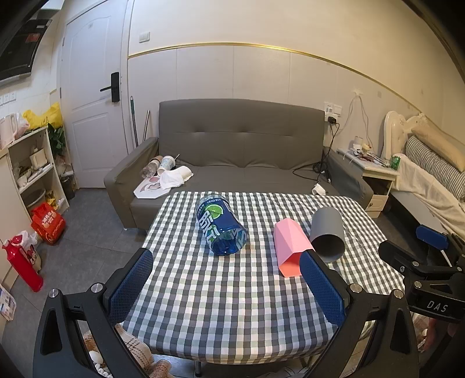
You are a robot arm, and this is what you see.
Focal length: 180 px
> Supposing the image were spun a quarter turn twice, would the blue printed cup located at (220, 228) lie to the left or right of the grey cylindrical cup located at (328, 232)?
right
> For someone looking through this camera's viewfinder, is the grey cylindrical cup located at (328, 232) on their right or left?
right
